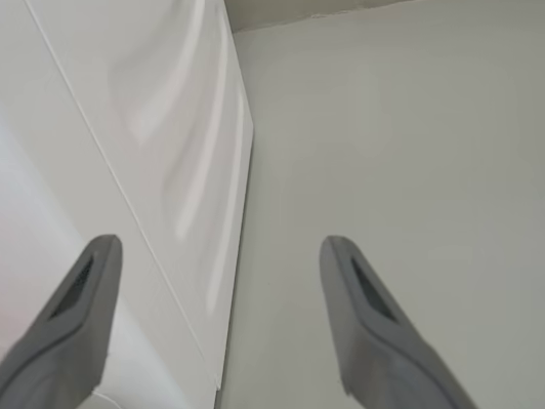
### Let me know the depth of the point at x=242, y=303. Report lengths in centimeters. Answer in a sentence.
The range from the camera to the point at x=242, y=303 is 51.7 cm.

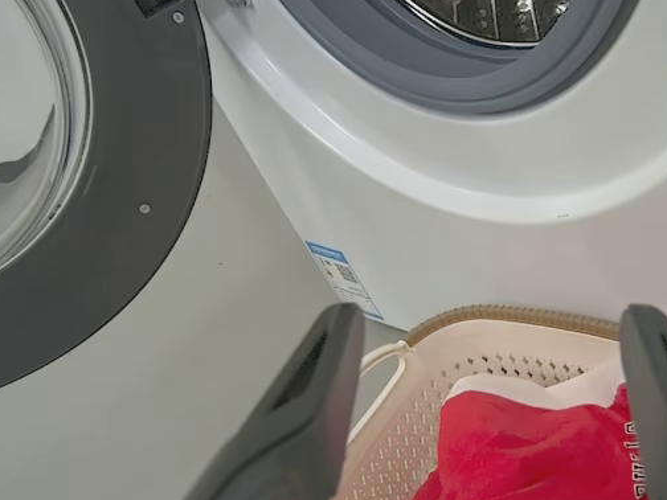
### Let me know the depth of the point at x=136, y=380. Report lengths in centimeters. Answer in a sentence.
The range from the camera to the point at x=136, y=380 is 91.1 cm.

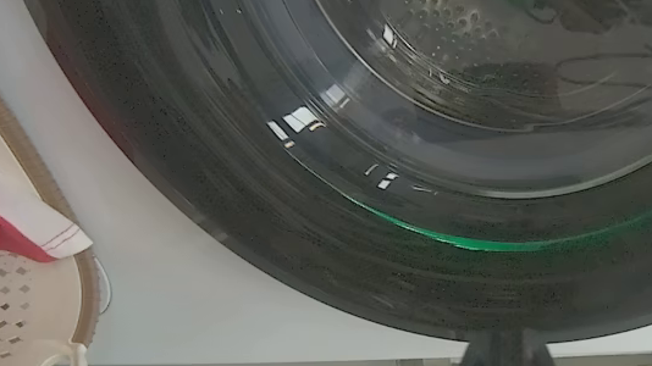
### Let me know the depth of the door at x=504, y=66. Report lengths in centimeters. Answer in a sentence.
The range from the camera to the door at x=504, y=66 is 36.1 cm.

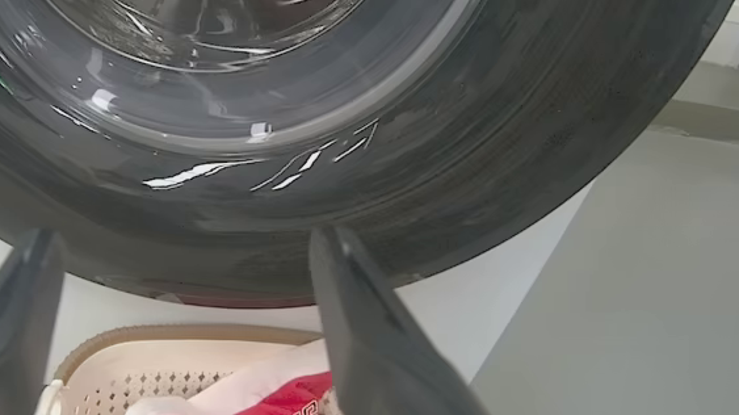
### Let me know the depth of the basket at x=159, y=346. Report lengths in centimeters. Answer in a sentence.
The range from the camera to the basket at x=159, y=346 is 49.3 cm.

